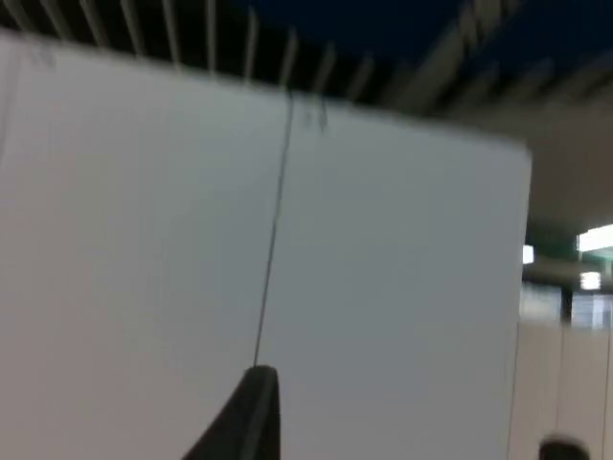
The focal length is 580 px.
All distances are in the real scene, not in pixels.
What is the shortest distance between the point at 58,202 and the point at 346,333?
14.44 inches

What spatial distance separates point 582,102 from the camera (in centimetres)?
265.7

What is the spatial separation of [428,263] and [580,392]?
120.1 centimetres

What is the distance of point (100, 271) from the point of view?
2.192ft

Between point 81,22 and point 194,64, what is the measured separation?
56.1cm

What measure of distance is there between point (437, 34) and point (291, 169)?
5.842 feet

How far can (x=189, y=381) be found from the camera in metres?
0.669

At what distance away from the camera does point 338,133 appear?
736mm

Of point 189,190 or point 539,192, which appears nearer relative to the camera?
point 189,190

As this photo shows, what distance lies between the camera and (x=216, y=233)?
69.6cm

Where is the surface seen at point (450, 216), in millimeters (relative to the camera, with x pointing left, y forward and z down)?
(-189, 759, -40)

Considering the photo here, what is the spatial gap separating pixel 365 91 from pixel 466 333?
2488 millimetres

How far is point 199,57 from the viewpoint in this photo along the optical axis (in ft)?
9.753

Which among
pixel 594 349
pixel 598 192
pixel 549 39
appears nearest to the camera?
pixel 594 349

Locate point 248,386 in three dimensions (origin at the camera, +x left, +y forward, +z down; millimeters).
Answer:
(10, 105, 25)

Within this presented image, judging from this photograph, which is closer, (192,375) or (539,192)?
(192,375)

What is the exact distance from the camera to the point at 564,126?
2.901 metres

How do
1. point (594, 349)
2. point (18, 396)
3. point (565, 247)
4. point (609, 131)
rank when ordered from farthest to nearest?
point (565, 247), point (609, 131), point (594, 349), point (18, 396)

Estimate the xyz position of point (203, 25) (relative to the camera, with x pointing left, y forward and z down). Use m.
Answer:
(0.466, 2.693, -1.014)

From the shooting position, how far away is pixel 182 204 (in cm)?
69.3

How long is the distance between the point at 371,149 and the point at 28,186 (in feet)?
1.340

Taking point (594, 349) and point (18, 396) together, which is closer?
point (18, 396)

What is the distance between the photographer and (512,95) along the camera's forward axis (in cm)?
275.2
